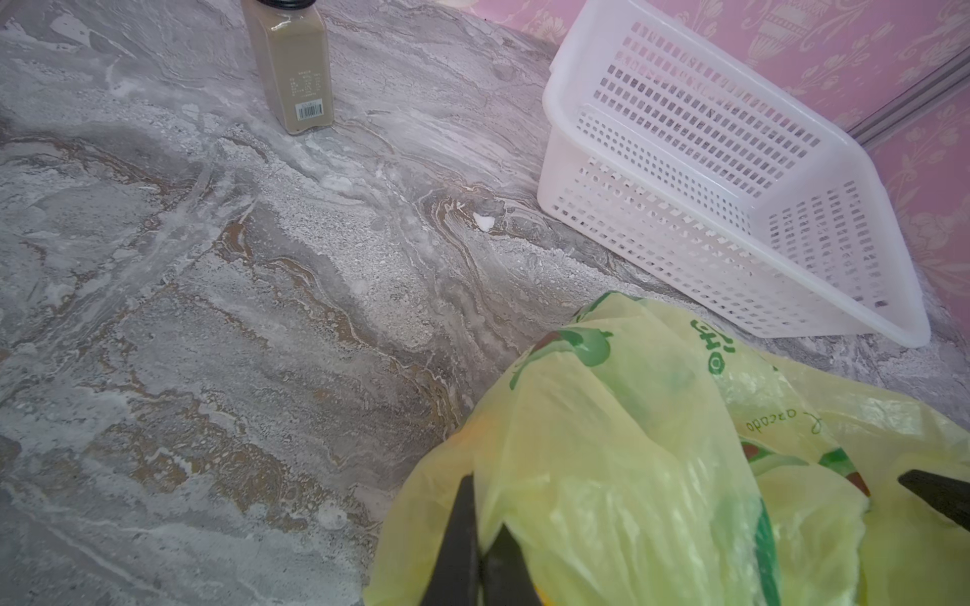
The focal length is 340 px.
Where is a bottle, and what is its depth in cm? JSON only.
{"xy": [284, 23], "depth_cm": 22.2}
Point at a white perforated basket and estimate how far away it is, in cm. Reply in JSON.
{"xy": [695, 169], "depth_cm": 44.0}
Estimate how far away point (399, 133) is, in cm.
32.8
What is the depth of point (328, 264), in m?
0.255
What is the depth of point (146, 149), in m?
0.249
